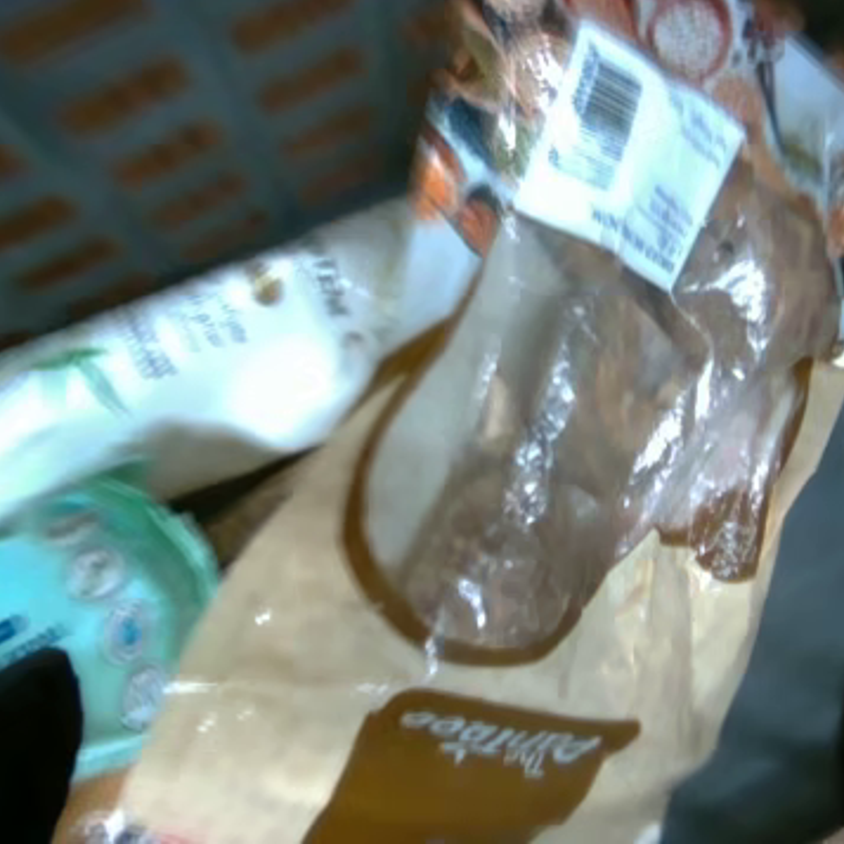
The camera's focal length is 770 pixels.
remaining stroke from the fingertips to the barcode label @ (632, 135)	98 millimetres
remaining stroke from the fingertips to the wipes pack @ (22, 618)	74 millimetres
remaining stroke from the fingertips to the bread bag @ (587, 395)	91 millimetres
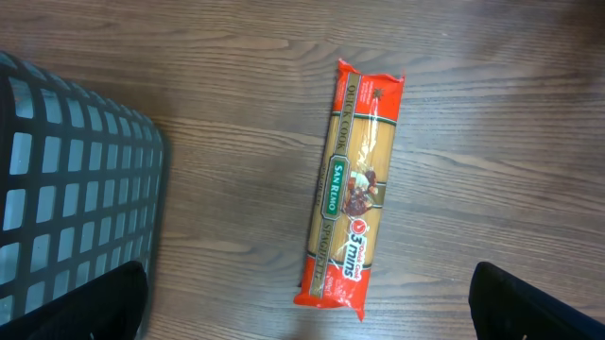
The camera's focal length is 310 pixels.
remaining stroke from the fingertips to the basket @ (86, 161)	160 millimetres
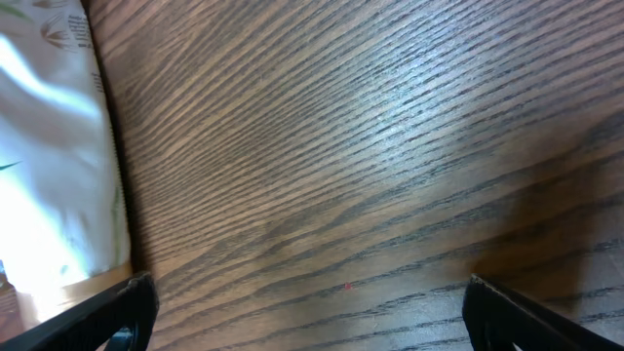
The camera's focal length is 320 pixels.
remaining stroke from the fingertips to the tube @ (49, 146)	68 millimetres
